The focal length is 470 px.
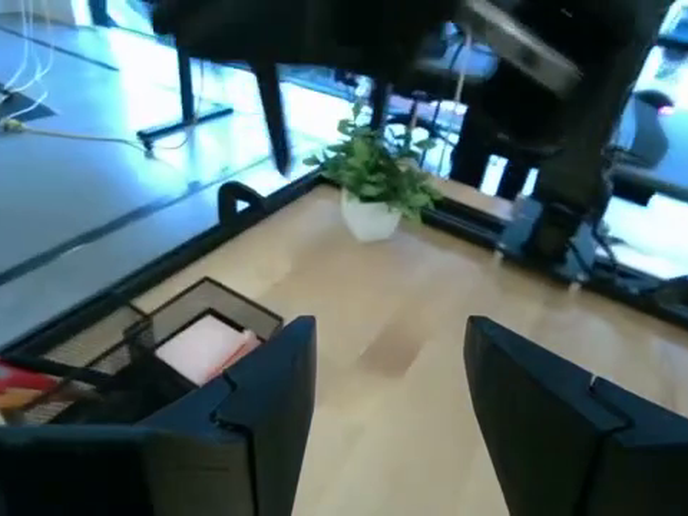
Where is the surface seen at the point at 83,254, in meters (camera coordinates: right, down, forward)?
(-1.058, -0.014, 1.865)

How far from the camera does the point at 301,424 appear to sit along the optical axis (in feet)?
0.295

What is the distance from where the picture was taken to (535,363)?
0.261 feet

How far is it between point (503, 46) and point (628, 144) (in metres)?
0.859

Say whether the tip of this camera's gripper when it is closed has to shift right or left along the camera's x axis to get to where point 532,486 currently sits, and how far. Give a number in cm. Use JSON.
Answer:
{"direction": "right", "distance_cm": 2.2}

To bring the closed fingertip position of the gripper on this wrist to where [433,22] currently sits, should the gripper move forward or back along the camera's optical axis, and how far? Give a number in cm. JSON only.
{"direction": "forward", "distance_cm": 4.7}

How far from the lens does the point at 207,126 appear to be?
2.989 meters

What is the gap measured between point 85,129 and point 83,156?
0.320 m

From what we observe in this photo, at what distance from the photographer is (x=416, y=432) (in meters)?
0.411

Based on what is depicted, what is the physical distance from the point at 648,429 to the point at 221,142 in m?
2.989

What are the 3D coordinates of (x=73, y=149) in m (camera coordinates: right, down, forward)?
(-1.500, -0.600, 2.549)

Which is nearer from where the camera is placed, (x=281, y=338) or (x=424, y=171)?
(x=281, y=338)

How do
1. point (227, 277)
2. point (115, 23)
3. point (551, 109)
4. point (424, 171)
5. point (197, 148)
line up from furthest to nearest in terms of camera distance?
1. point (115, 23)
2. point (197, 148)
3. point (424, 171)
4. point (227, 277)
5. point (551, 109)

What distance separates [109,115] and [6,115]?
57.0cm

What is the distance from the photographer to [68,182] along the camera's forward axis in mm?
2276

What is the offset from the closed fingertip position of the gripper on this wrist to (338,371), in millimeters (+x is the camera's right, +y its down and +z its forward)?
(-15, 92, 348)

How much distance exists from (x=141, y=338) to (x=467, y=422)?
30.3cm

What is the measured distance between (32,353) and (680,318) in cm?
70.7

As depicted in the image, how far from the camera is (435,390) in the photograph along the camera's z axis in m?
0.451

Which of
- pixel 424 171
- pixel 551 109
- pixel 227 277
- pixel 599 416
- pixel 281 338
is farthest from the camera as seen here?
pixel 424 171

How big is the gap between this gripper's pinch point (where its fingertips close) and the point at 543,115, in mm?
110

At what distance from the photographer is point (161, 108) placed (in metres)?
3.116

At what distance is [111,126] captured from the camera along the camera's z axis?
110.03 inches

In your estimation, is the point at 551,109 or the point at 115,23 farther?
the point at 115,23

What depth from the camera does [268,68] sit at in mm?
139

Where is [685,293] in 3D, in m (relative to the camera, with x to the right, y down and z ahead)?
(0.414, 0.043, 0.558)

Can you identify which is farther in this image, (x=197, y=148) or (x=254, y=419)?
(x=197, y=148)
